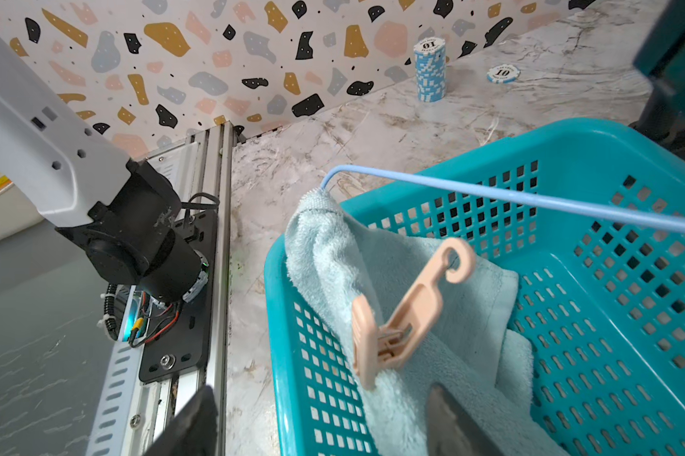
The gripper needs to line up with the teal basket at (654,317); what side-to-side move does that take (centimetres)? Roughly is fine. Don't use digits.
Twenty-two centimetres to the right
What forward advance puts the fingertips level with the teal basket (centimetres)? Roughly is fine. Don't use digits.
Ten centimetres
